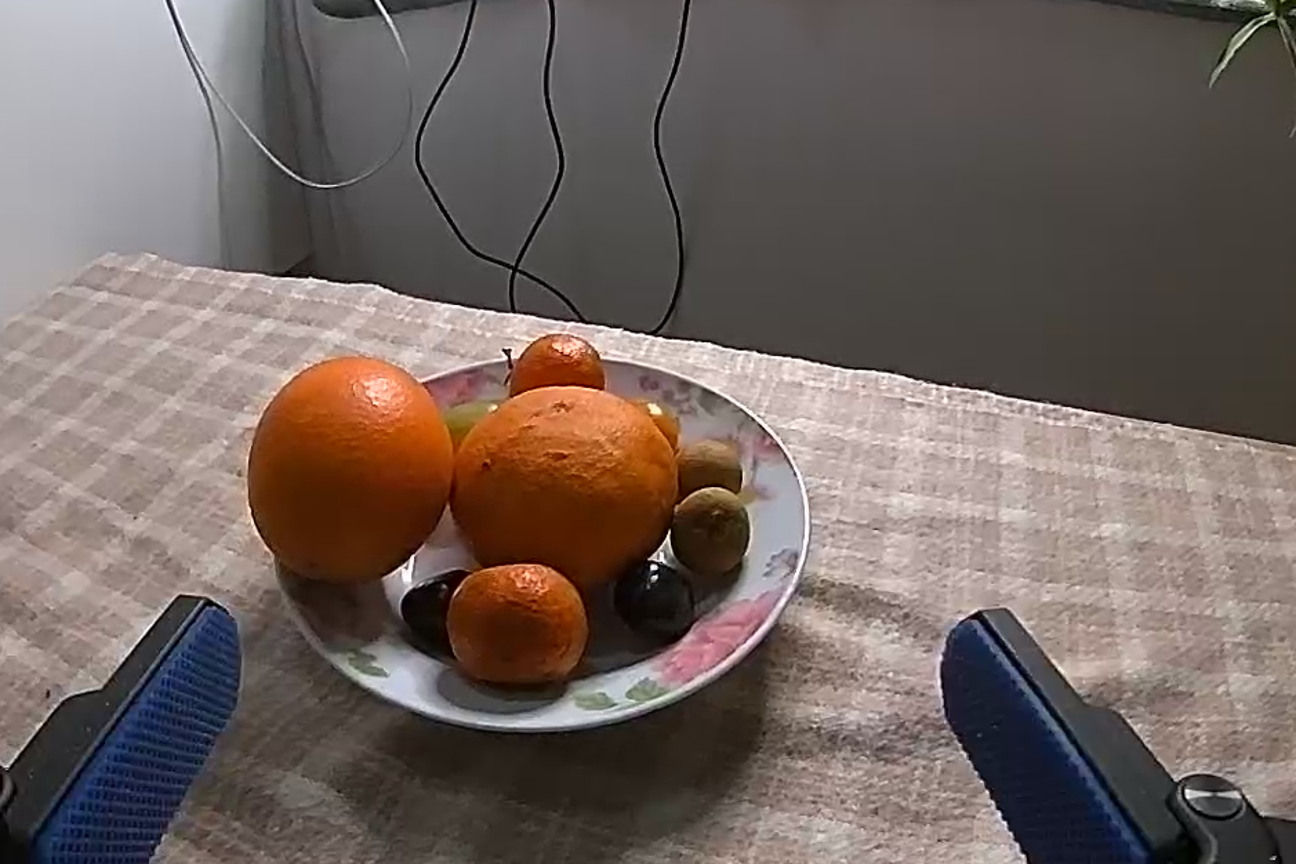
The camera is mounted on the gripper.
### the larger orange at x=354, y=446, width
2.4 in

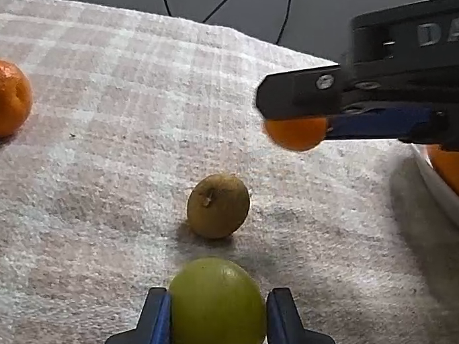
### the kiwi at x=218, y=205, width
1.0 in

